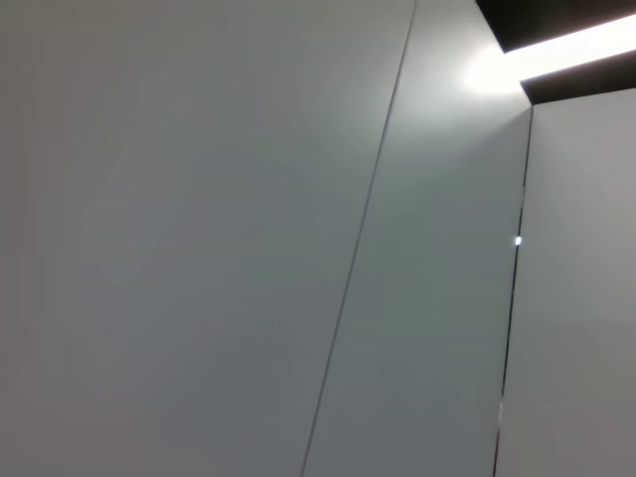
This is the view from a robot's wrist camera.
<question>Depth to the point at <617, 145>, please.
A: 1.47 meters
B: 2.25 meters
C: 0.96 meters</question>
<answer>C</answer>
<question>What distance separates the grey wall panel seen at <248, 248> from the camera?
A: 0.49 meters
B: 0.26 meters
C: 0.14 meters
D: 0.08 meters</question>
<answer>A</answer>
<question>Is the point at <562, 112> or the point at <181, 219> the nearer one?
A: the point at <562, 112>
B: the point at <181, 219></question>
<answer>B</answer>
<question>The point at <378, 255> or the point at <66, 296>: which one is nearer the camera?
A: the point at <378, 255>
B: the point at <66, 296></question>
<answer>B</answer>
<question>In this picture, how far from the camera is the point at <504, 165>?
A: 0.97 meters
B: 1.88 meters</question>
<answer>A</answer>
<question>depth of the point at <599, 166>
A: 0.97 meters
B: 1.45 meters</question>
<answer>A</answer>
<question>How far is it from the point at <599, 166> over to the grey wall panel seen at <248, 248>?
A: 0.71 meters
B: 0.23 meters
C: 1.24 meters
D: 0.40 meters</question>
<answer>A</answer>
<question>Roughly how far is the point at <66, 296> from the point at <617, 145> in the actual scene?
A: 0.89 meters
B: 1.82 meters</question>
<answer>A</answer>
